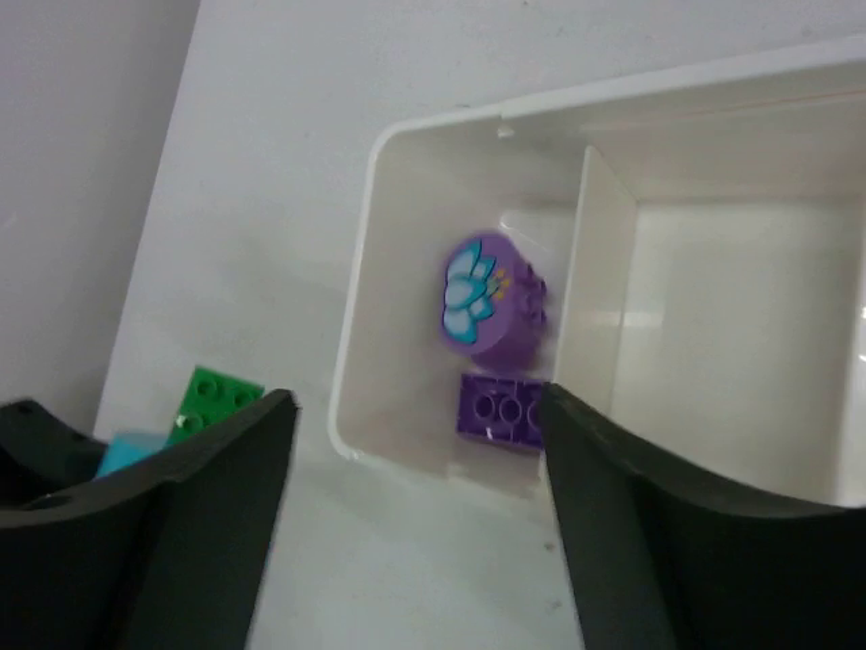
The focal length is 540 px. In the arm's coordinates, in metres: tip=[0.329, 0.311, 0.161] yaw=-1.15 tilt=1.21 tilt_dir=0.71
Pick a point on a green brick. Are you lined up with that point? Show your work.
Green brick: at (214, 396)
Spot straight below the gripper: (594, 419)
Offset right in the image ~ -0.120 m
Offset up in the image ~ 0.010 m
Image right, in the arm's axes = (cos(yaw), sin(yaw)) = (cos(-1.15), sin(-1.15)) = (0.408, -0.913)
Image up, in the arm's axes = (-sin(yaw), cos(yaw)) = (0.913, 0.408)
Move = offset right * image right + offset up * image up = -0.120 * (0.408, -0.913) + 0.010 * (0.913, 0.408) = (-0.040, 0.114) m
Target = tip + move = (0.329, 0.311) + (-0.040, 0.114) = (0.289, 0.425) m
Distance to move = sqrt((-0.040)**2 + 0.114**2) = 0.121 m
Lined up (within 0.02 m)? 0.121 >= 0.02, so no
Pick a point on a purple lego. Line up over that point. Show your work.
Purple lego: at (497, 412)
Spot straight below the gripper: (594, 419)
Offset right in the image ~ -0.043 m
Offset up in the image ~ 0.005 m
Image right, in the arm's axes = (cos(yaw), sin(yaw)) = (cos(-1.15), sin(-1.15)) = (0.408, -0.913)
Image up, in the arm's axes = (-sin(yaw), cos(yaw)) = (0.913, 0.408)
Move = offset right * image right + offset up * image up = -0.043 * (0.408, -0.913) + 0.005 * (0.913, 0.408) = (-0.013, 0.041) m
Target = tip + move = (0.329, 0.311) + (-0.013, 0.041) = (0.316, 0.352) m
Distance to move = sqrt((-0.013)**2 + 0.041**2) = 0.043 m
Already lined up (within 0.02 m)? 0.043 >= 0.02, so no
